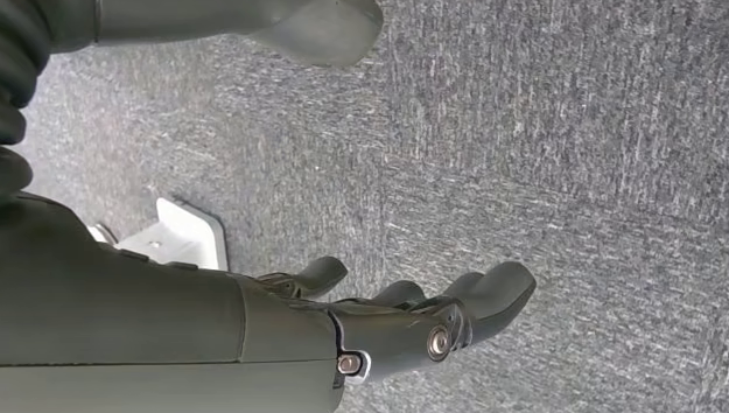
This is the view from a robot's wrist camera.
> Need depth of the floor seen at (644,177) from the camera. Measure in centimeters.
54.6
> Is the spot at pixel (446,109) nearer than 50 cm to the camera or not?
no
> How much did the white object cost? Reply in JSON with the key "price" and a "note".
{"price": null, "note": "The price can't be told from the photo."}
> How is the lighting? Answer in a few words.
Bright and fairly even
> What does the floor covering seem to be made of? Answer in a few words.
Carpet-like woven fabric
